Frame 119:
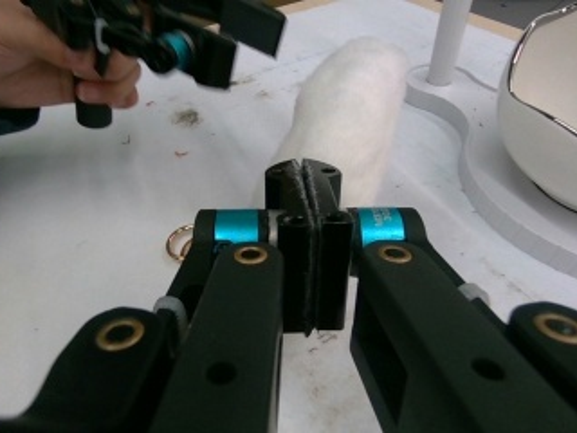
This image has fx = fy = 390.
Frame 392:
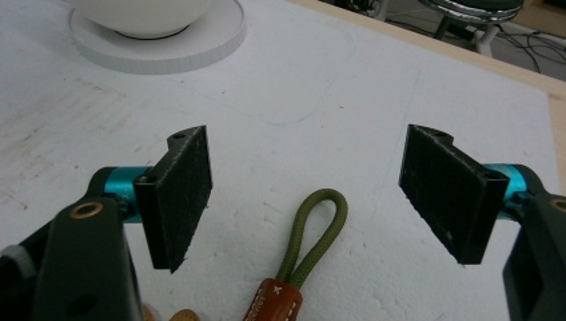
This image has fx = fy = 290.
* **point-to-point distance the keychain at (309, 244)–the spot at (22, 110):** 23 cm.
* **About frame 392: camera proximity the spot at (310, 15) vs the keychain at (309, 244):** The keychain at (309, 244).
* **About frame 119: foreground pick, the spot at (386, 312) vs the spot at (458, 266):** The spot at (386, 312).
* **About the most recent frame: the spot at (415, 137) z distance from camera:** 10 cm.
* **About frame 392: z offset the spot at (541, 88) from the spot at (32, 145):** 10 cm.
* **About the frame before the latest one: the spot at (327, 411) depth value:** 17 cm.
